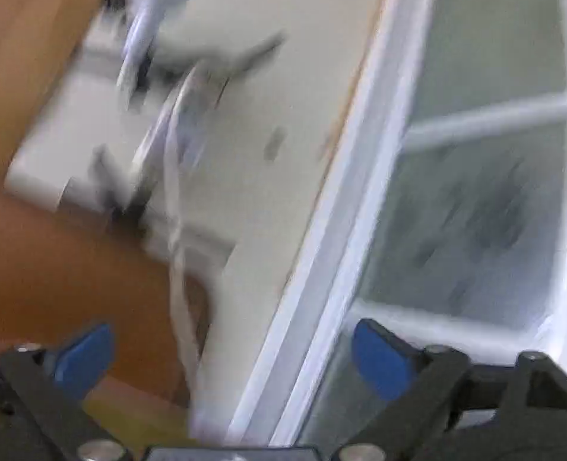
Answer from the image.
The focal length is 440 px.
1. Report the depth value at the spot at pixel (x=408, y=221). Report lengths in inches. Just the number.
23.2
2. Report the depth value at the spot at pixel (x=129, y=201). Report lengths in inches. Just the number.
20.5
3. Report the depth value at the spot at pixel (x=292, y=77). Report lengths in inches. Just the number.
26.1
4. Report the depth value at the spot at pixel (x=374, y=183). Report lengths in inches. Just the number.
25.9
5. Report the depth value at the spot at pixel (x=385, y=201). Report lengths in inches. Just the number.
25.4
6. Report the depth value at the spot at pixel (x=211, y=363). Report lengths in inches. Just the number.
22.8
